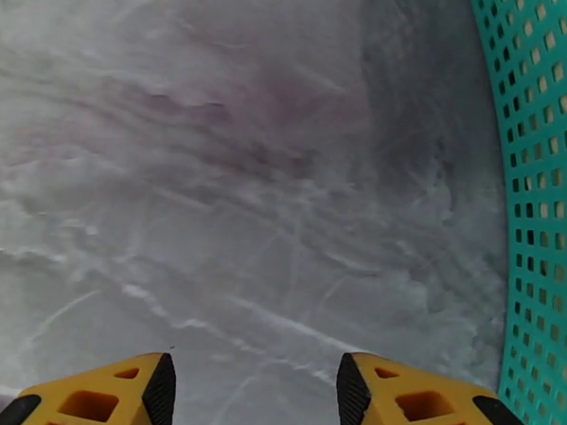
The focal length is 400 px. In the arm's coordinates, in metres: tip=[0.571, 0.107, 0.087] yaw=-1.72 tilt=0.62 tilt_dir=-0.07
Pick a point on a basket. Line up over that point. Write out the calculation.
Basket: at (557, 97)
Spot straight below the gripper: (270, 314)
Offset right in the picture ~ 0.100 m
Offset up in the picture ~ 0.076 m
Picture right, in the arm's axes = (cos(yaw), sin(yaw)) = (cos(-1.72), sin(-1.72)) = (-0.149, -0.989)
Picture up, in the arm's axes = (-sin(yaw), cos(yaw)) = (0.989, -0.149)
Move = offset right * picture right + offset up * picture up = 0.100 * (-0.149, -0.989) + 0.076 * (0.989, -0.149) = (0.060, -0.110) m
Target = tip + move = (0.571, 0.107) + (0.060, -0.110) = (0.631, -0.003) m
Length of the move = sqrt(0.060**2 + (-0.110)**2) = 0.125 m
Lined up before moving (within 0.02 m)? 0.125 >= 0.02, so no
